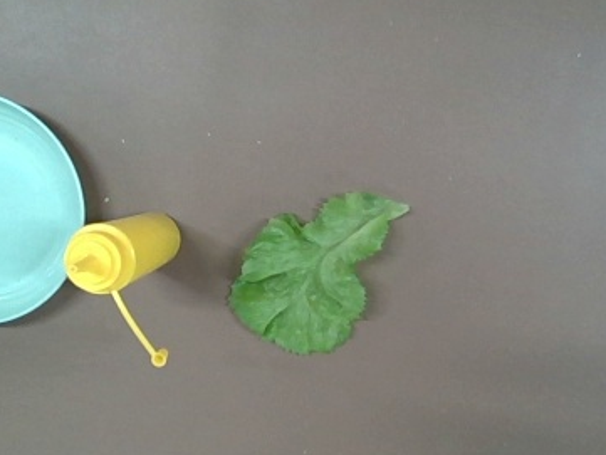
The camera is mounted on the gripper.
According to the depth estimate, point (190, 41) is 55.2 cm from the camera.
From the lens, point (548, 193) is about 55.0 cm away.
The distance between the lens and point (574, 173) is 54.7 cm.
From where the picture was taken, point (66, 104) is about 56.3 cm away.
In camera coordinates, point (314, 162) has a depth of 55.7 cm.
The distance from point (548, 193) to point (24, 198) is 45.0 cm.
